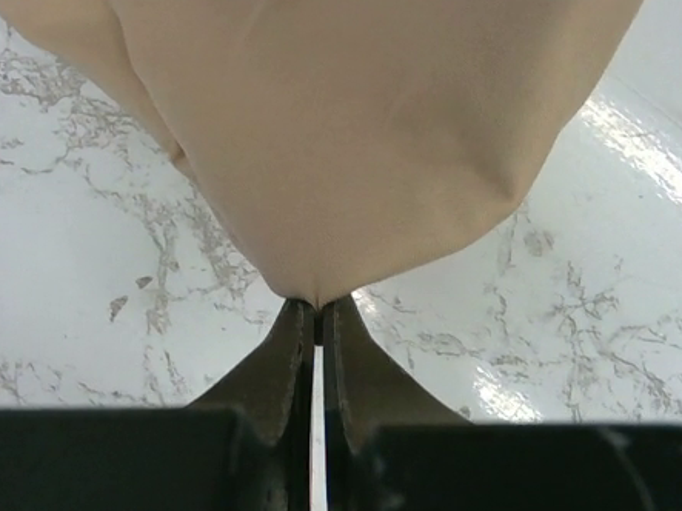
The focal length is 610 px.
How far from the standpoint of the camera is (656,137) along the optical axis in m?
0.271

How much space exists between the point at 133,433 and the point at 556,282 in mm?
277

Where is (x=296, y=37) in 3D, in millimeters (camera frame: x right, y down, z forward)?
(-18, -86, 233)

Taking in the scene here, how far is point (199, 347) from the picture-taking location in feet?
1.026

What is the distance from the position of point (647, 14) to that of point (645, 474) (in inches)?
11.20

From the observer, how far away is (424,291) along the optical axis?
0.294 metres

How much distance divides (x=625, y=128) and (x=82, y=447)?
286mm

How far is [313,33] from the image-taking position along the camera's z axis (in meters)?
0.230

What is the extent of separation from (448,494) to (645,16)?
0.950 ft

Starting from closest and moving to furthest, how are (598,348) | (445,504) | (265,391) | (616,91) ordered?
1. (445,504)
2. (265,391)
3. (616,91)
4. (598,348)

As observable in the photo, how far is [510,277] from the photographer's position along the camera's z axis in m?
0.289

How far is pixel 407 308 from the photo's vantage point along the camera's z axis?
29.7 cm

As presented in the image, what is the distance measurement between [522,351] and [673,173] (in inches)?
4.20

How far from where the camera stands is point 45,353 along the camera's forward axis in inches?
12.74

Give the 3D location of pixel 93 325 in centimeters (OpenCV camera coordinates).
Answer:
(-13.1, 3.7, 31.8)

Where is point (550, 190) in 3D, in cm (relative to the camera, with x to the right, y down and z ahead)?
(9.7, -3.0, 28.0)

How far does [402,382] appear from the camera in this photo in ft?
0.296

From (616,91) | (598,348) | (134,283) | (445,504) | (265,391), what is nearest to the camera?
(445,504)

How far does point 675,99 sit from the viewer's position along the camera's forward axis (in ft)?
0.876

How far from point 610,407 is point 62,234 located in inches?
11.31

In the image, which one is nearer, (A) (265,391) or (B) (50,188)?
(A) (265,391)

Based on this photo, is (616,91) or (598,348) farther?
(598,348)

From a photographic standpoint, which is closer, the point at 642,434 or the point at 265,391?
the point at 642,434
